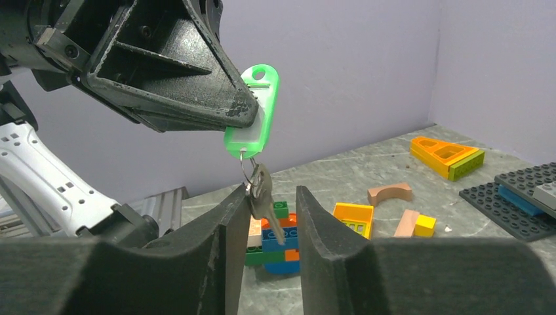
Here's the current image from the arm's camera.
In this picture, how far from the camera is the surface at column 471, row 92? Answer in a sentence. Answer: The surface at column 471, row 92 is at a depth of 26.2 inches.
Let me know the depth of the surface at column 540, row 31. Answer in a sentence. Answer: From the viewpoint of this photo, the surface at column 540, row 31 is 19.6 inches away.
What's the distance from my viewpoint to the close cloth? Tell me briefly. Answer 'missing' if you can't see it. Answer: missing
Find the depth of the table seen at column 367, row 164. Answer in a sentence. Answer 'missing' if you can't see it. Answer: As far as I can tell, the table seen at column 367, row 164 is 26.2 inches from the camera.
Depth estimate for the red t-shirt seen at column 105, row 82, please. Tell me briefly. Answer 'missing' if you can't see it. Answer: missing
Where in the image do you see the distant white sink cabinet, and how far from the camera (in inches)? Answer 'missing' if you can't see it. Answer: missing
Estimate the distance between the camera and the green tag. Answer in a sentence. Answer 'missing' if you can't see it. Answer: The green tag appears at a camera distance of 5.2 inches.
